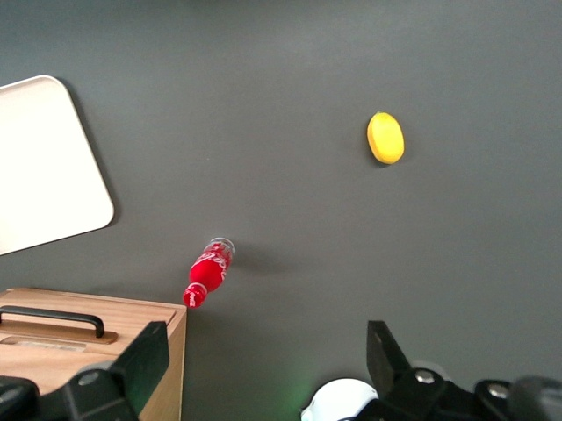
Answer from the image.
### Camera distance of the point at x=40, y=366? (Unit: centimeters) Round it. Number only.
41

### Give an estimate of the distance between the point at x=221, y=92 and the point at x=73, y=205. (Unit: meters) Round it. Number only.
0.33

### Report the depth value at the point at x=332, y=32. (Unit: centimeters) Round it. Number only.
54

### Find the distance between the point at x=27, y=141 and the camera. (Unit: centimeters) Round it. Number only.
57

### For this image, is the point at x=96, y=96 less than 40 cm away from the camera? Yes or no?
No.

